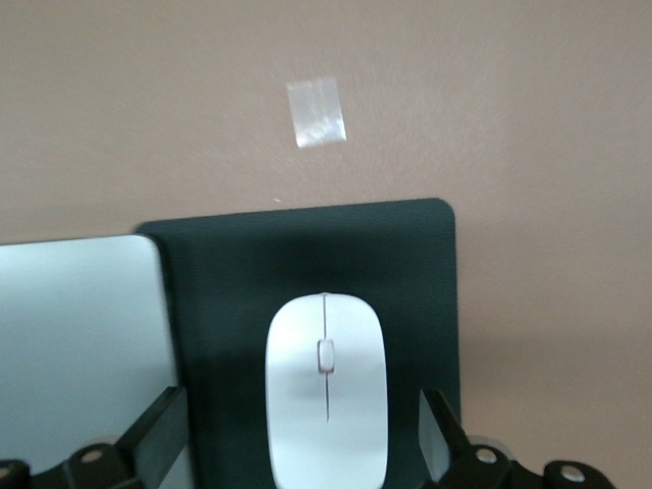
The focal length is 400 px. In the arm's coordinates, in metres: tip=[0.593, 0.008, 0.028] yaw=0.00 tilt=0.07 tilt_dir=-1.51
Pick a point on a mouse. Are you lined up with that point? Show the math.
Mouse: at (324, 350)
Where the gripper would land: (307, 367)
Offset right in the picture: about 0.008 m
Offset up in the picture: about 0.009 m
Picture right, in the arm's axes = (cos(yaw), sin(yaw)) = (cos(0.00), sin(0.00)) = (1.000, 0.000)
Picture up, in the arm's axes = (-sin(yaw), cos(yaw)) = (0.000, 1.000)
Move = offset right * picture right + offset up * picture up = 0.008 * (1.000, 0.000) + 0.009 * (0.000, 1.000) = (0.008, 0.009) m
Target = tip + move = (0.593, 0.008) + (0.008, 0.009) = (0.601, 0.017) m
Distance to move = sqrt(0.008^2 + 0.009^2) = 0.012 m
Lined up (within 0.02 m)? 0.012 < 0.02, so yes
